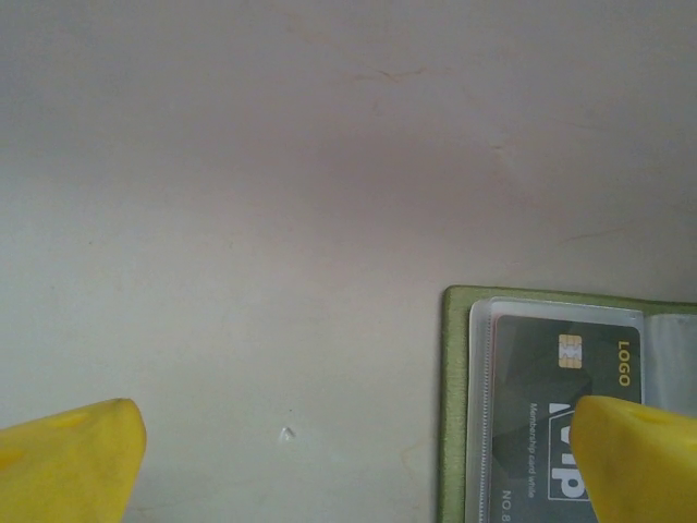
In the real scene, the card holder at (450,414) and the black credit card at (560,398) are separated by 4 cm, point to point.
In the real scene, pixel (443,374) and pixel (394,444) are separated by 3 cm, point to point.
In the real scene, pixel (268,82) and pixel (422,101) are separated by 6 cm, point to point.
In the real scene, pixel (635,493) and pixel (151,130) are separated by 16 cm, point to point.
